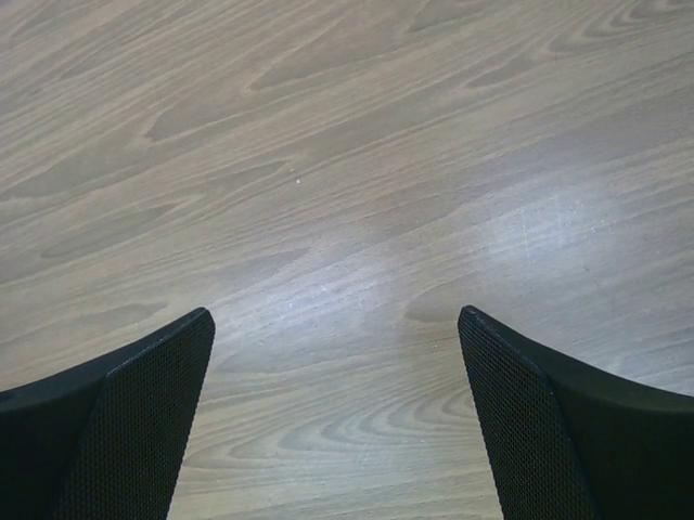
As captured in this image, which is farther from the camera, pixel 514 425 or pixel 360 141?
pixel 360 141

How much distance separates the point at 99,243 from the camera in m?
0.382

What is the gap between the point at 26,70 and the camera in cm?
42.5

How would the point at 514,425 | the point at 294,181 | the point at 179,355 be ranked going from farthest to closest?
the point at 294,181
the point at 179,355
the point at 514,425

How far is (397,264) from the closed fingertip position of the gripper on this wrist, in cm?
16.1

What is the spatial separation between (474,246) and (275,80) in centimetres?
20.6

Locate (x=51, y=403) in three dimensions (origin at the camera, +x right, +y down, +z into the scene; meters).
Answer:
(-0.052, 0.025, 0.073)

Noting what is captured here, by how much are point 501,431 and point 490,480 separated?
19.8 cm

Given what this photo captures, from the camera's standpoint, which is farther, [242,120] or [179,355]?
[242,120]

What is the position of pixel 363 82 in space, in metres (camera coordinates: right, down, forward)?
(0.010, -0.136, 0.322)

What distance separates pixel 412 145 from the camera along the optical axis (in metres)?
0.307

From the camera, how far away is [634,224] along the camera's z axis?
26.4 centimetres

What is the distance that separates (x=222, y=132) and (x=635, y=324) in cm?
33.1

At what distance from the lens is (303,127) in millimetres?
333

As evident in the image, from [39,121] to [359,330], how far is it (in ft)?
1.248

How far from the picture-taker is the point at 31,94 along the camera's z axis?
1.379 ft

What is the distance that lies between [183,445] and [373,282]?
0.198 meters

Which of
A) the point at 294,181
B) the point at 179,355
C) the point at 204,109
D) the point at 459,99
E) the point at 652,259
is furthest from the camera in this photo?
the point at 204,109

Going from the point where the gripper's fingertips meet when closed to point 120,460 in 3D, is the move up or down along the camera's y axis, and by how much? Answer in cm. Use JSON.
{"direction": "down", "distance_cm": 2.4}

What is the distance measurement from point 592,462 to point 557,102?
27.3 cm

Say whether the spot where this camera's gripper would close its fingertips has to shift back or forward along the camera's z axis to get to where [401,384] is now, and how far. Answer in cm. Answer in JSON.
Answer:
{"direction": "forward", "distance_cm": 14.8}

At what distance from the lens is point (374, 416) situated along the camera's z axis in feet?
0.986

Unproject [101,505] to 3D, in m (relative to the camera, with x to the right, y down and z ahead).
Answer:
(-0.050, 0.049, 0.085)

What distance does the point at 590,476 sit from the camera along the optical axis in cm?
7.0

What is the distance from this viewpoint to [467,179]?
0.295 meters

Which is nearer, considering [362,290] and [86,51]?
[362,290]

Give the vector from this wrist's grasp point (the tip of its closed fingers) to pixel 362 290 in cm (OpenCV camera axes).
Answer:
(1.5, 0.1, 16.0)
